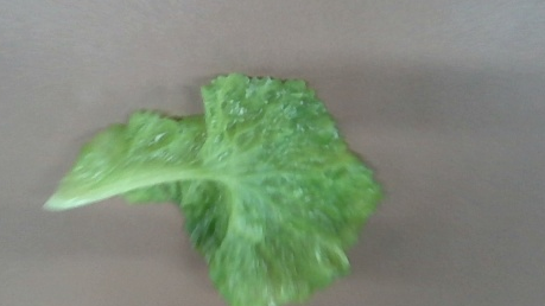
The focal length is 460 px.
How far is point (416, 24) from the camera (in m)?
0.241
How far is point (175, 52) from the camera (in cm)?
24.1
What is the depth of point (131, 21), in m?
0.236
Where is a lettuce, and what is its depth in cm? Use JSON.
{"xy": [240, 193], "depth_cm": 24.7}
